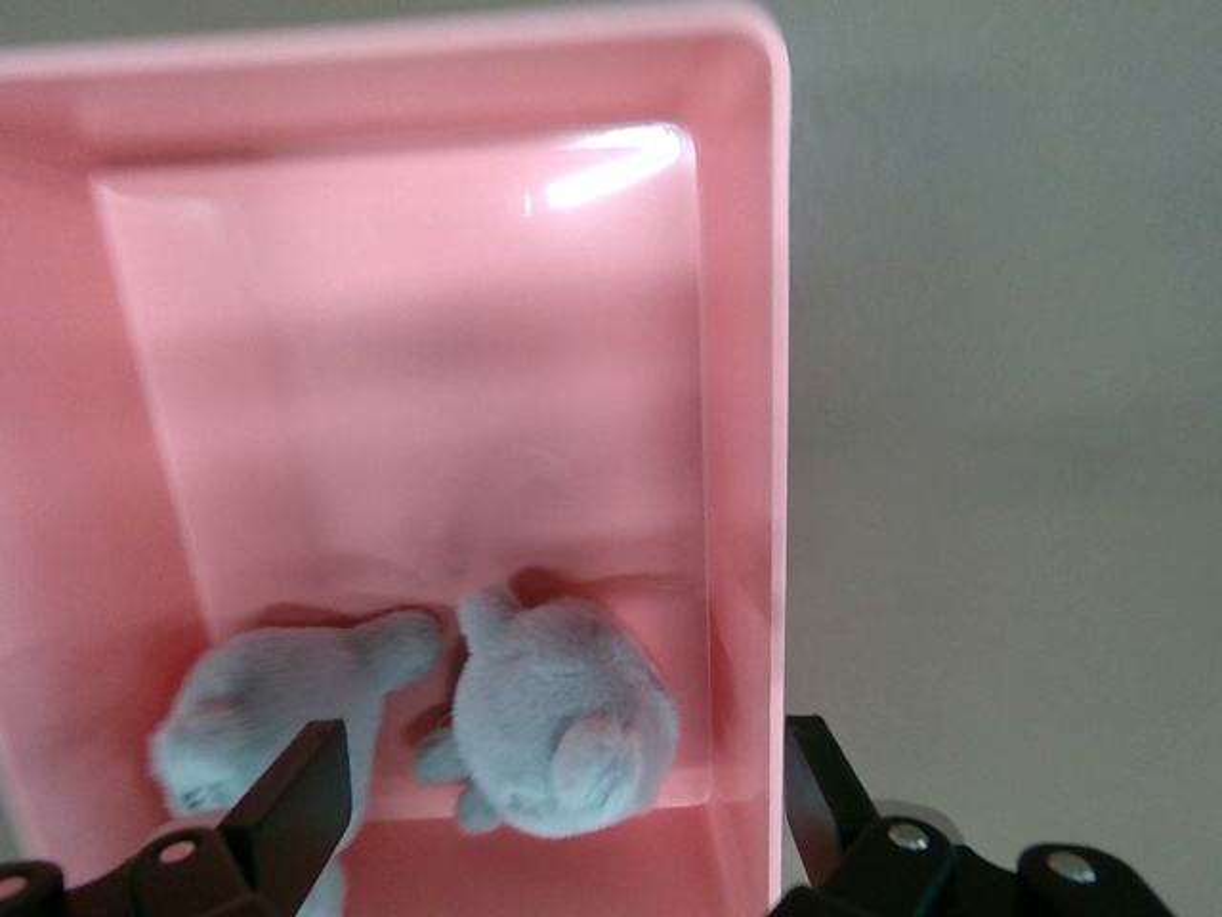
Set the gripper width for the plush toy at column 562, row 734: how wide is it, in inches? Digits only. 3.5
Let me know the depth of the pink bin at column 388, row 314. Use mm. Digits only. 281
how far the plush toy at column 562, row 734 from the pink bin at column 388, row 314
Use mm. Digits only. 169
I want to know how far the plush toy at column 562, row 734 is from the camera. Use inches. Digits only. 10.4
